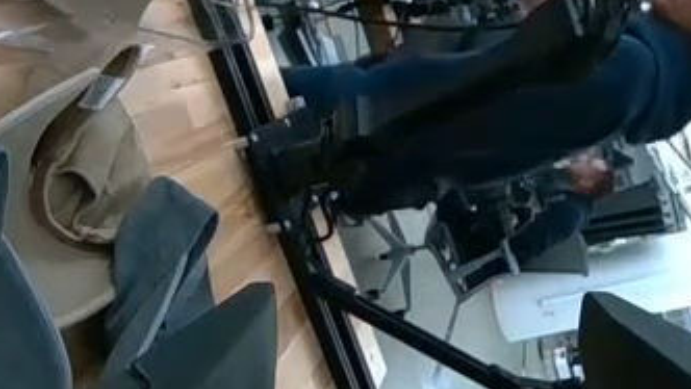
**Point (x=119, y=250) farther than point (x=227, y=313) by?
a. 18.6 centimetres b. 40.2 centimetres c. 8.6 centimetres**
b

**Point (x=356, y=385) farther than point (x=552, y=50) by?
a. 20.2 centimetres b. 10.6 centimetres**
a

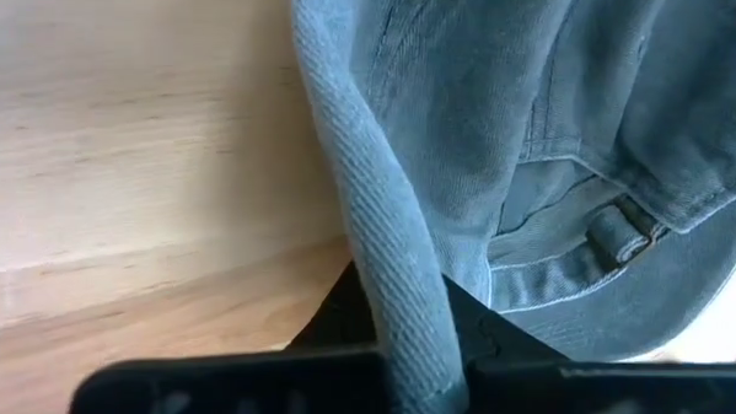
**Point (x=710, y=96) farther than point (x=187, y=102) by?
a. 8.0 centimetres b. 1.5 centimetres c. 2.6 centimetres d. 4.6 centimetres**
d

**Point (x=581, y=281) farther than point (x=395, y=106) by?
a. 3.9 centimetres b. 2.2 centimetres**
a

